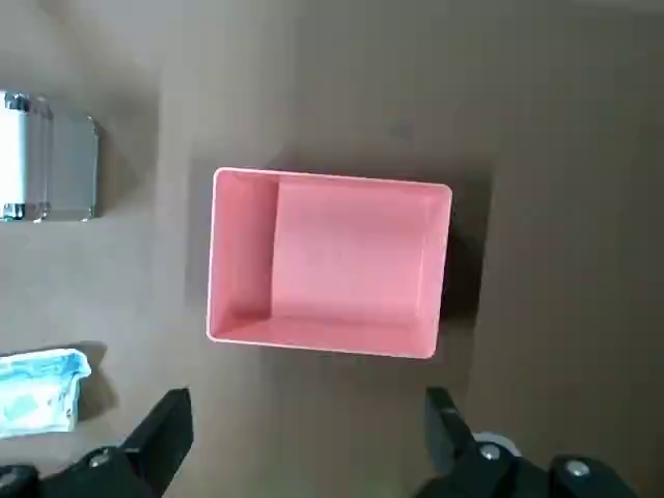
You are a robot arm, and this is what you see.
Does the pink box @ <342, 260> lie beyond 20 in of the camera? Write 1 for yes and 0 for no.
1
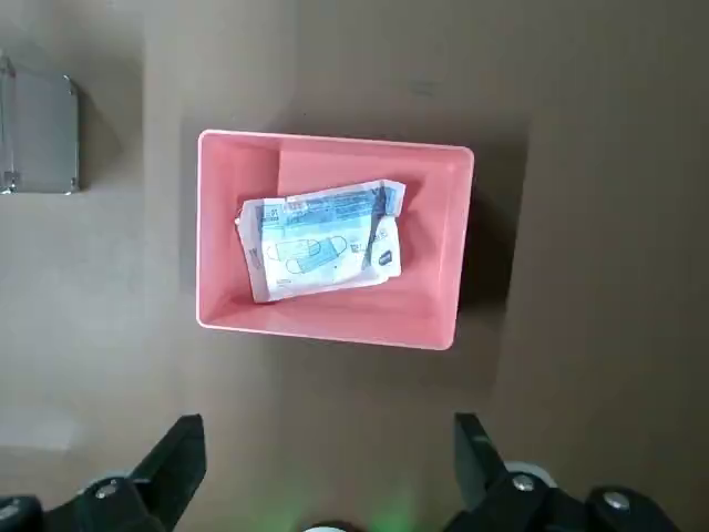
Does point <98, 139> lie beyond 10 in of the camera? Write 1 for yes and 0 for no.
1
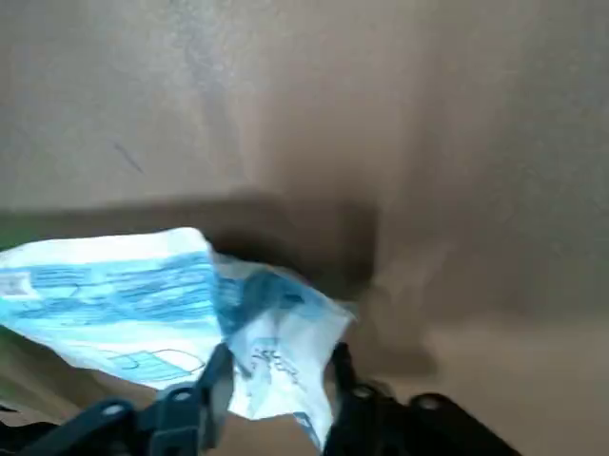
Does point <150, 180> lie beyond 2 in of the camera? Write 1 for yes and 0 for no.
1
